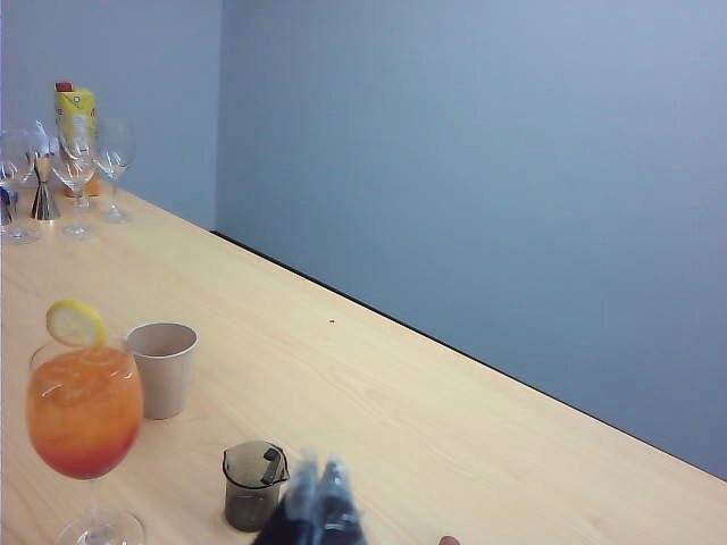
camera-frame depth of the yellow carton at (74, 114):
1043 millimetres.
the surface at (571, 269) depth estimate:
1643 millimetres.
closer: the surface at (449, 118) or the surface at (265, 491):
The surface at (265, 491).
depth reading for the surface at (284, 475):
480 millimetres.
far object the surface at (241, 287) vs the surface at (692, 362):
The surface at (692, 362).
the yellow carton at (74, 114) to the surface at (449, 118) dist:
1080 millimetres.
